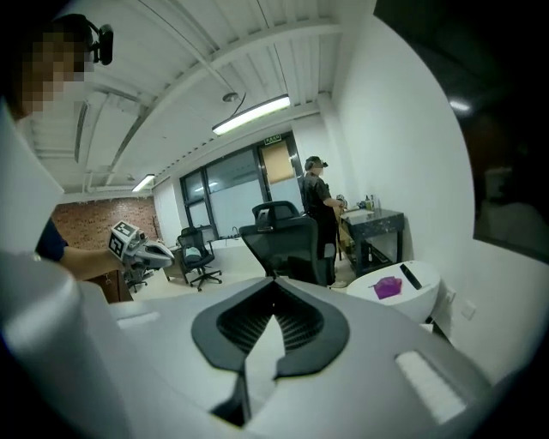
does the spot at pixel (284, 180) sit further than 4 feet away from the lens Yes
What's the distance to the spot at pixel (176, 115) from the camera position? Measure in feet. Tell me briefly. Approximately 4.7 feet.
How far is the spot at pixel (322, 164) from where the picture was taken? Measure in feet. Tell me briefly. Estimated at 5.0 feet.
